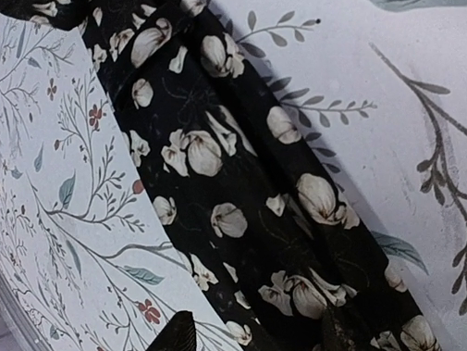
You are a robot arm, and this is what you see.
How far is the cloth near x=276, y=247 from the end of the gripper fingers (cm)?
2.6

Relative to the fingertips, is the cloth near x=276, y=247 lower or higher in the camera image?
higher

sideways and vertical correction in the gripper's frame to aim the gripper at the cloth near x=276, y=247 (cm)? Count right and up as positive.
(0.6, 2.2)

